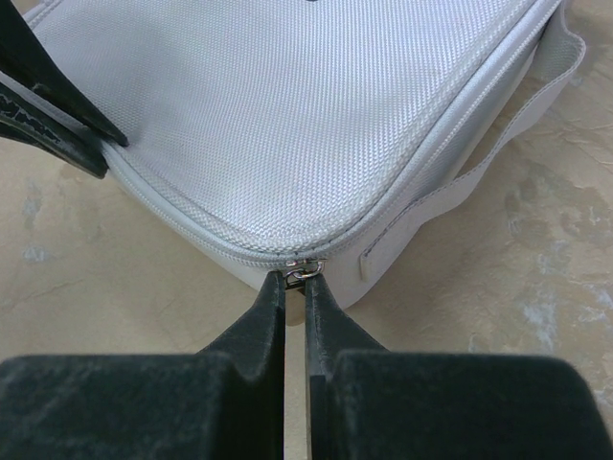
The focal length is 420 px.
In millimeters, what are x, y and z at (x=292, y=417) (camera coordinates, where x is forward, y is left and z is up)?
(118, 4, -54)

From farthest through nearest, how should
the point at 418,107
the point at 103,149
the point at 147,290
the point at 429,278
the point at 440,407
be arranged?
the point at 147,290
the point at 429,278
the point at 103,149
the point at 418,107
the point at 440,407

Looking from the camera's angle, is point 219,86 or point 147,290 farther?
point 147,290

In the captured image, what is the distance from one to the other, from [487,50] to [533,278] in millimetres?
114

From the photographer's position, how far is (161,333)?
0.23m

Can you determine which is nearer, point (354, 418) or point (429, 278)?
point (354, 418)

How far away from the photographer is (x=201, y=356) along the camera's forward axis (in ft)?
0.11

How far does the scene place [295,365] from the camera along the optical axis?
0.337ft

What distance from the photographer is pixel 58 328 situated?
0.24 m

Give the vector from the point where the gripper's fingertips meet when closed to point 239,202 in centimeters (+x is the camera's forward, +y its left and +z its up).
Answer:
(0.2, 2.0, 2.8)

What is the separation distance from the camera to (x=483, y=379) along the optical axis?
3.3cm

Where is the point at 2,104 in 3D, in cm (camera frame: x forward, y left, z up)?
(13.7, 10.2, 4.2)

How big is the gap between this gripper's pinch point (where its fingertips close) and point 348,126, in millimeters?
60

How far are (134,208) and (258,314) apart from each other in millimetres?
195

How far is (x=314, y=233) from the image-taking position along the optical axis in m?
0.14

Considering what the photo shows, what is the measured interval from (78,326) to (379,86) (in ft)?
0.70

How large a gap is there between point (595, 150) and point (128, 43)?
0.824 feet

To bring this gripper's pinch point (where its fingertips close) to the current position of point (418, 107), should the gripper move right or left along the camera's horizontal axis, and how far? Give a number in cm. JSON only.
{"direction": "right", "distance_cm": 4.4}

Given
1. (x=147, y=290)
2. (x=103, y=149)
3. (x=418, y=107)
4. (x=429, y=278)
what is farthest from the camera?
(x=147, y=290)

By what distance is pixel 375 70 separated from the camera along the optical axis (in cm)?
16.4

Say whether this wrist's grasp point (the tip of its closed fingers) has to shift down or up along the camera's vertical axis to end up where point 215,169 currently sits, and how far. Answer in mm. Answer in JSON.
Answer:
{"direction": "up", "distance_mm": 41}

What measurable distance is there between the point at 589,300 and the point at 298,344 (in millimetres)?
169

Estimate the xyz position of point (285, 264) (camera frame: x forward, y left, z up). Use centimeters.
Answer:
(14.0, 0.7, -1.1)

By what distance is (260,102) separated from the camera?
0.561ft

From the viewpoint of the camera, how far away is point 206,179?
0.16 metres

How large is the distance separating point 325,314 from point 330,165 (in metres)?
0.07

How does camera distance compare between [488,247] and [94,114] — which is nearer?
[94,114]
